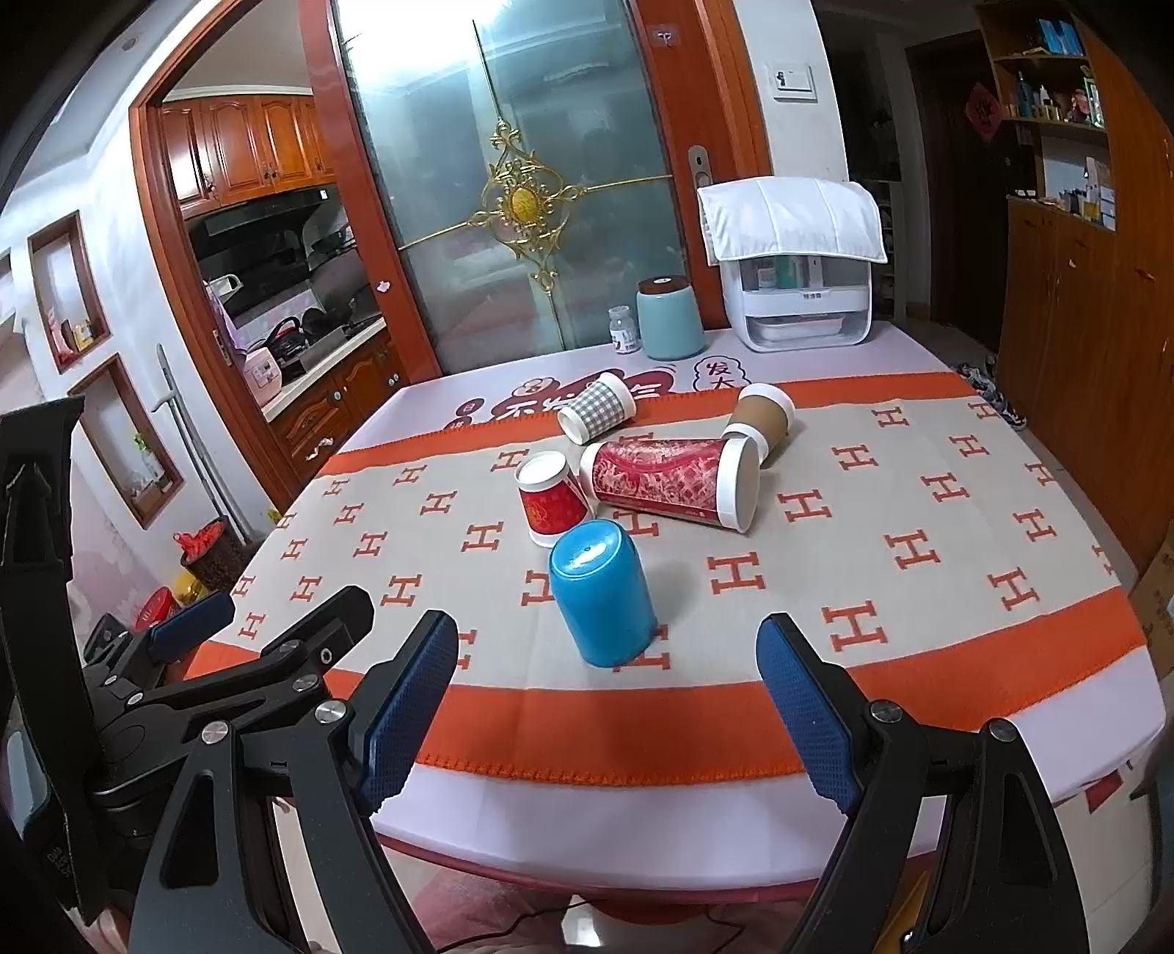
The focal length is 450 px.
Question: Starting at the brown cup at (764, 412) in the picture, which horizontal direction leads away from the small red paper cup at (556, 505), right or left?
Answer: right

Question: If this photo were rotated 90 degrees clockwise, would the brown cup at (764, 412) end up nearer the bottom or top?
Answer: bottom

